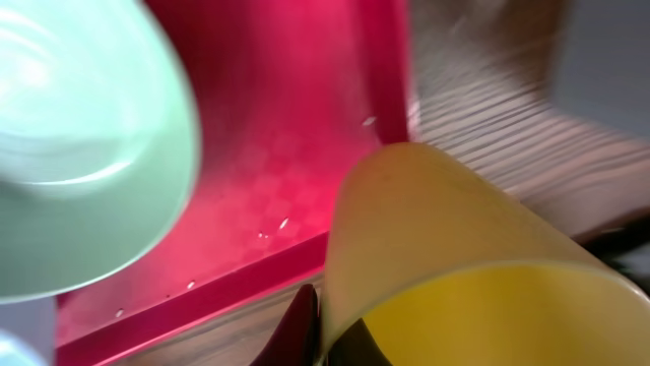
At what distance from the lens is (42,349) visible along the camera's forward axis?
0.134m

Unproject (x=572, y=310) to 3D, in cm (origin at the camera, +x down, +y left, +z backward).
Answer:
(3.6, -7.1, -9.3)

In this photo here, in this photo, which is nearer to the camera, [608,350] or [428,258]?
[428,258]

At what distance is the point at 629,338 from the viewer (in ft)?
0.267

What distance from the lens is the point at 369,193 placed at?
98 millimetres

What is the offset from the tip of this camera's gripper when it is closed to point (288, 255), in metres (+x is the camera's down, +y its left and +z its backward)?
(0.010, 0.021, -0.106)

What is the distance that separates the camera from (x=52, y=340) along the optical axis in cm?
14.4

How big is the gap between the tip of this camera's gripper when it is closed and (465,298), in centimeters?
6.0

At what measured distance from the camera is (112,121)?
5.16 inches

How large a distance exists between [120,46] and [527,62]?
7.92 inches

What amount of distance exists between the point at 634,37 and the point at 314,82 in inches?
5.85

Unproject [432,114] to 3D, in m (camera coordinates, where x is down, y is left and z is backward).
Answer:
(-0.039, -0.060, -0.184)

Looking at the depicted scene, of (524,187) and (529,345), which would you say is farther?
(524,187)

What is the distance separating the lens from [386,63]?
5.82 inches

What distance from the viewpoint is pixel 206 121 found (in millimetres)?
145

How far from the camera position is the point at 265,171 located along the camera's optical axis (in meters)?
0.168

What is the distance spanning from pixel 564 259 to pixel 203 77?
133 mm

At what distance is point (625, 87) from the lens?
0.161 metres

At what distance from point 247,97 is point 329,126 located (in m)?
0.043

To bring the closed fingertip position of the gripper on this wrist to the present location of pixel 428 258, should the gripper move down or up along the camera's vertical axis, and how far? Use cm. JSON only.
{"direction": "up", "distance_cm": 1.9}

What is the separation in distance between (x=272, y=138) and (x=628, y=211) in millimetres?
369

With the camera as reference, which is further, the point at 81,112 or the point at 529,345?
the point at 81,112

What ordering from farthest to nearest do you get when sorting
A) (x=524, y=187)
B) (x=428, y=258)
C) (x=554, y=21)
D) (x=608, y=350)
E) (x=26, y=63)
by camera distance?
(x=524, y=187) → (x=554, y=21) → (x=26, y=63) → (x=608, y=350) → (x=428, y=258)

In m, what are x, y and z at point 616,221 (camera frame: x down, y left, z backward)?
(0.037, -0.293, -0.328)

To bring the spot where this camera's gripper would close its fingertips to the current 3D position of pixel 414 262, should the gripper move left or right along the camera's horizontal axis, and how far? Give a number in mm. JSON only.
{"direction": "right", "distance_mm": 18}

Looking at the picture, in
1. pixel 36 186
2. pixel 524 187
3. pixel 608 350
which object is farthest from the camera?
pixel 524 187

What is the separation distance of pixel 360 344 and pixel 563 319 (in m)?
0.073
